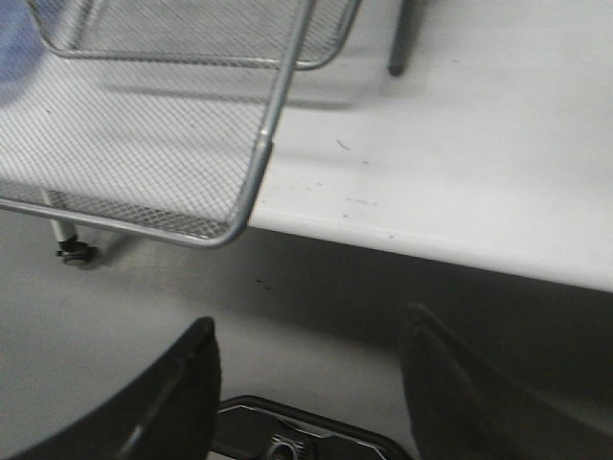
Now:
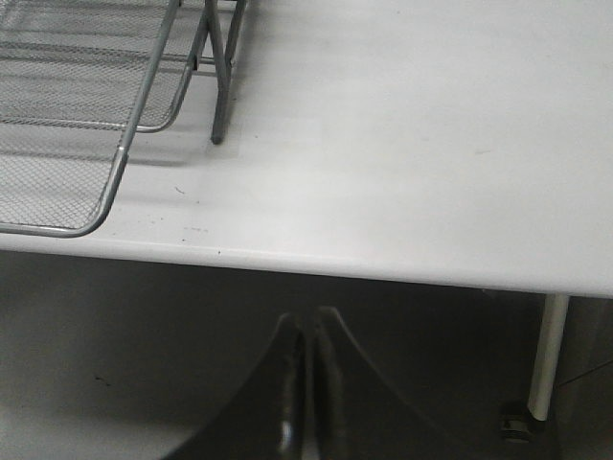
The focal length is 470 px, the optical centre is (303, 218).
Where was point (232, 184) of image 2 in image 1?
[414, 137]
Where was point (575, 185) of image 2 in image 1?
out of view
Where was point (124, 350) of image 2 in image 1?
[282, 257]
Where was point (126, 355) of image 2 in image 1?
[283, 262]
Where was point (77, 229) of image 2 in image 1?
[214, 237]
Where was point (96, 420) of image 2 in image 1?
[257, 319]
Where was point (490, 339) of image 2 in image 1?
out of view
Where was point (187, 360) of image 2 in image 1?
[341, 275]
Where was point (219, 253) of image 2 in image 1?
[392, 237]
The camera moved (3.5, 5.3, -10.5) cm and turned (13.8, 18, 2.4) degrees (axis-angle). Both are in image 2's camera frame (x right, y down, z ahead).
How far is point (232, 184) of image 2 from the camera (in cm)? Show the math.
Match in image 1: (414, 137)
Lens distortion: small
With the camera's turn undone = (414, 137) rotated by (-13.8, -18, -2.4) degrees = (262, 251)
Parallax in y = 251 - 184 = 67 px
Pixels from centre = 251 - 218 = 33 px
Depth = (focal length * move down - pixels from centre * move ahead) / parallax = (470 * 5.3 - 33 * (-10.5)) / 67 = (2491 - (-346.5)) / 67 = 2837.5 / 67 = 42.4 cm
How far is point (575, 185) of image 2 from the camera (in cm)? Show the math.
Match in image 1: out of view, so can't triangulate
Depth by eye ≈ 41.2 cm
